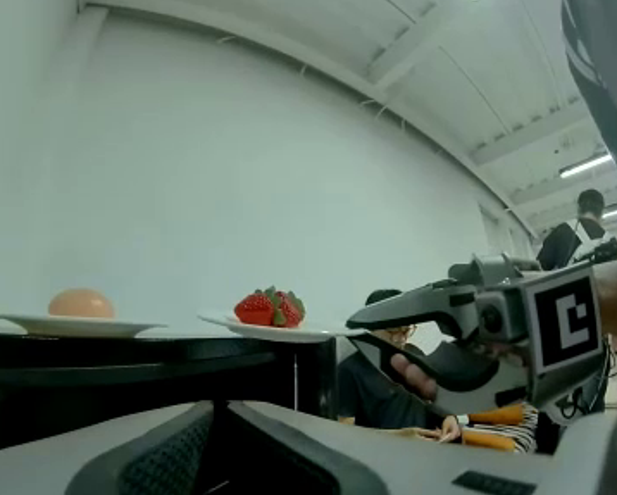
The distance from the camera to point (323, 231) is 133.8 cm.
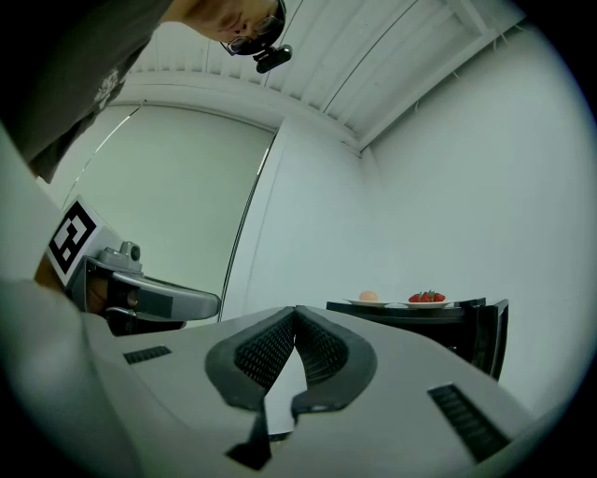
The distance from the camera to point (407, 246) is 87.9 cm.
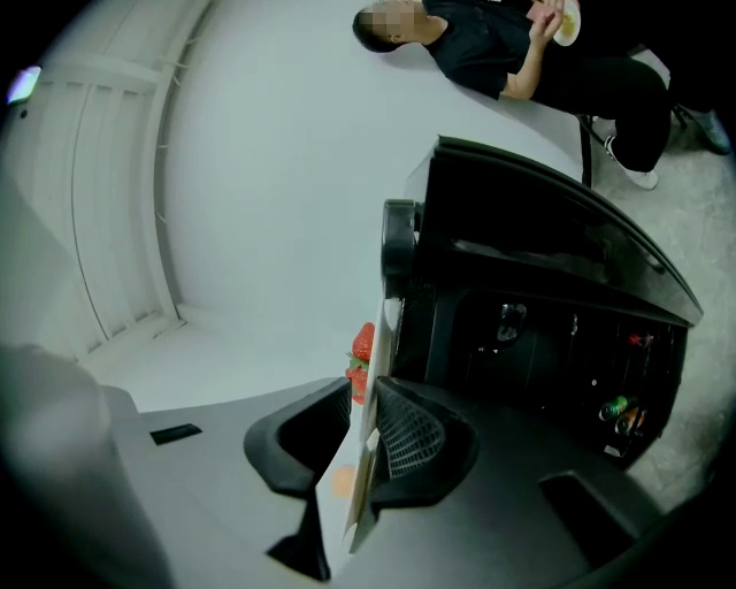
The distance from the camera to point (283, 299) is 86.9 cm.
